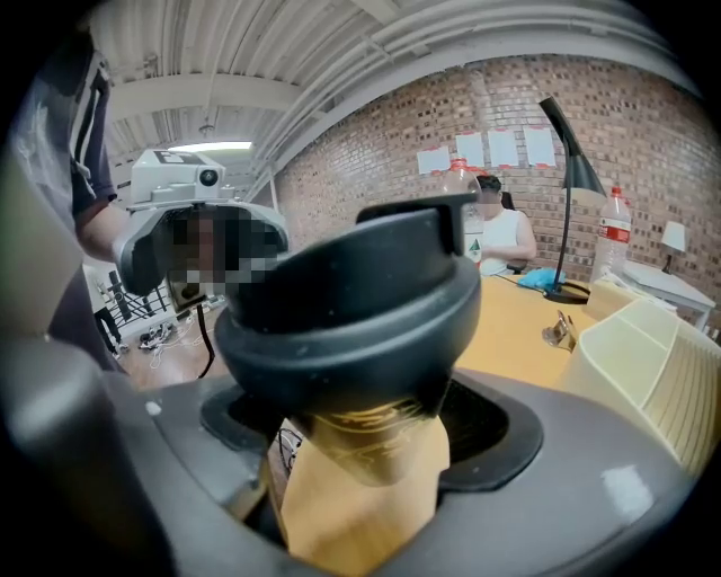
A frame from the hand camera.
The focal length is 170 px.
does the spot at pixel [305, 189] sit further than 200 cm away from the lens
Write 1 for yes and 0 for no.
1

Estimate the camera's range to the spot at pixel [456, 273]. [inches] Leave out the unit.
2.5

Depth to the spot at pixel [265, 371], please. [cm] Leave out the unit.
4.6

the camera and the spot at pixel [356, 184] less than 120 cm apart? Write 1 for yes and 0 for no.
0

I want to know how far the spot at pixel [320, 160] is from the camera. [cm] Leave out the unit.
223.1

